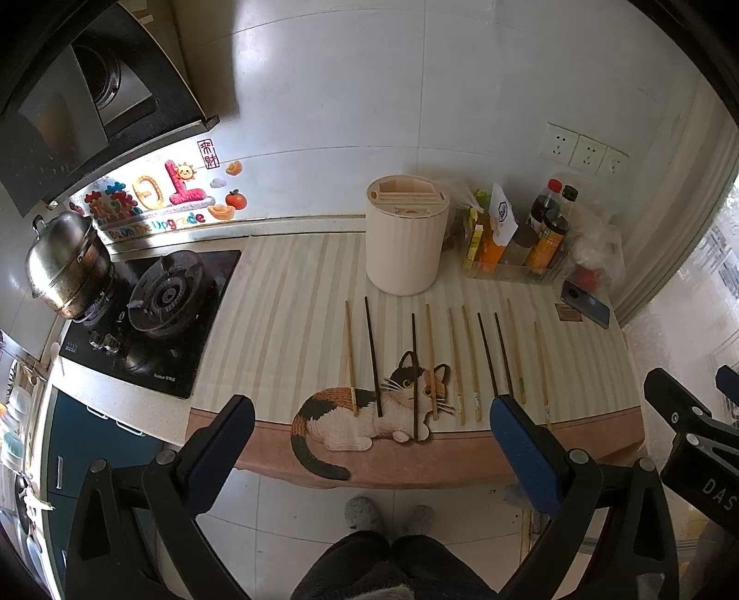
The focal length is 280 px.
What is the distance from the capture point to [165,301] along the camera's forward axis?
1.820ft

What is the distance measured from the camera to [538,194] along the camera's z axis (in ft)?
1.775

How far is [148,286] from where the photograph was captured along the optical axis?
1.850ft

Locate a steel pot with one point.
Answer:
(64, 267)

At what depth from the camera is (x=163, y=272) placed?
1.925 feet

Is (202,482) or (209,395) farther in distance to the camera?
(209,395)

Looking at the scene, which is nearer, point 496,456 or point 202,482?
point 202,482

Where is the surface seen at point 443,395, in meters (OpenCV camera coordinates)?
(0.122, 0.140, 0.461)

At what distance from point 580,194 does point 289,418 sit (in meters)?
0.800

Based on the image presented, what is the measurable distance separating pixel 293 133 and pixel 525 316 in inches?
24.23

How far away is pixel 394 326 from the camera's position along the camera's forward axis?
0.536m

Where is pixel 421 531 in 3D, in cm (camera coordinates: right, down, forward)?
(19.4, 84.4, 84.5)

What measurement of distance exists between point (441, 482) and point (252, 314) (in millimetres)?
481

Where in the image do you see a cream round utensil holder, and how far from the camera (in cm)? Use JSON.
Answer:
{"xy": [405, 240], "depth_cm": 44.8}

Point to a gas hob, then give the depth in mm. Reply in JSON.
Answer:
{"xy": [152, 304], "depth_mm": 543}

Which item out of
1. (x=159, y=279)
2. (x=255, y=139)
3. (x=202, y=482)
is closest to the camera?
(x=202, y=482)

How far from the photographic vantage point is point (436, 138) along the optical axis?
1.545ft

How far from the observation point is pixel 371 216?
0.447 meters

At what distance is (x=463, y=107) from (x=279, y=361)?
591mm

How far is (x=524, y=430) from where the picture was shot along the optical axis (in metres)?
0.085
